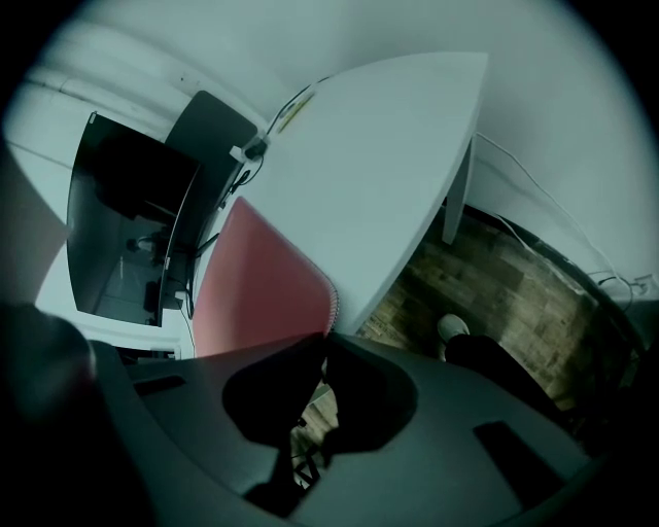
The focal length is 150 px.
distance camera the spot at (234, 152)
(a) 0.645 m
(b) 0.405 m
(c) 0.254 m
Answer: (b)
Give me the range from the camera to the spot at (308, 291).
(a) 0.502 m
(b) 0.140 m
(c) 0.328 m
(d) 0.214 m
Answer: (b)
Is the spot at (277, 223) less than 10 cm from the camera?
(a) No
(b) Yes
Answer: (a)
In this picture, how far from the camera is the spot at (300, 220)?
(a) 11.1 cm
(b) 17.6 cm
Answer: (b)
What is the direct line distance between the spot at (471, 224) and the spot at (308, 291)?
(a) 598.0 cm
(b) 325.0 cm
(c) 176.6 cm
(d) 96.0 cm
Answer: (d)
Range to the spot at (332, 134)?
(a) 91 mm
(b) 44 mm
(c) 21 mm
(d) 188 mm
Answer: (d)
